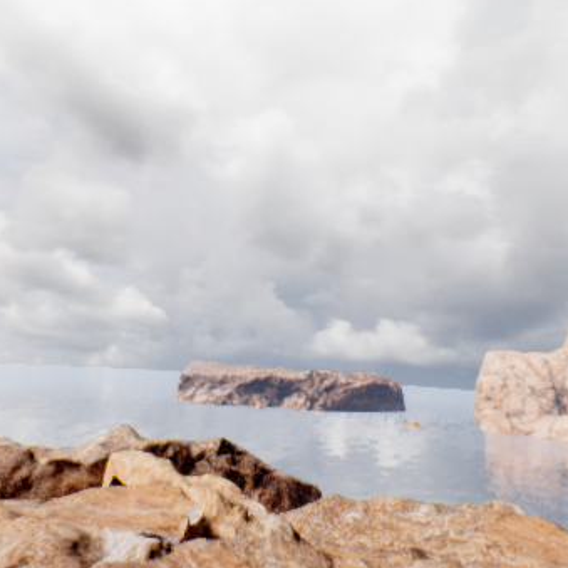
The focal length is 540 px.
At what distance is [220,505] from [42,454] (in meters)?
25.7

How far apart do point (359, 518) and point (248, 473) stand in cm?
3849

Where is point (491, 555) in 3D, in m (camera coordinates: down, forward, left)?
(16.26, 36.44, -12.42)

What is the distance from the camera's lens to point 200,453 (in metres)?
78.6

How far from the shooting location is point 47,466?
2462 inches

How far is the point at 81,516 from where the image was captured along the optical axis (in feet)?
122

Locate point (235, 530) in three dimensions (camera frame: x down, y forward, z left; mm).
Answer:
(23591, 56434, 5021)

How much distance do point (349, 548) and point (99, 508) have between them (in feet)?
72.9

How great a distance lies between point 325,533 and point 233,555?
13191 millimetres

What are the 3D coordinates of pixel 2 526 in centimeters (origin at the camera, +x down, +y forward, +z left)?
(1594, 3773, 1881)

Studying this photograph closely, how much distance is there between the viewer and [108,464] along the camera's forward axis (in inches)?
2650

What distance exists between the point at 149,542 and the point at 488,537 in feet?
70.1

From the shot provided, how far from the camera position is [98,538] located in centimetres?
3404

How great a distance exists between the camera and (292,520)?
48.2 meters

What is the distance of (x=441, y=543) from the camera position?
3909cm

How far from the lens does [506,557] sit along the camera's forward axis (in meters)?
36.2

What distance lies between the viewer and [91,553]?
32484 millimetres
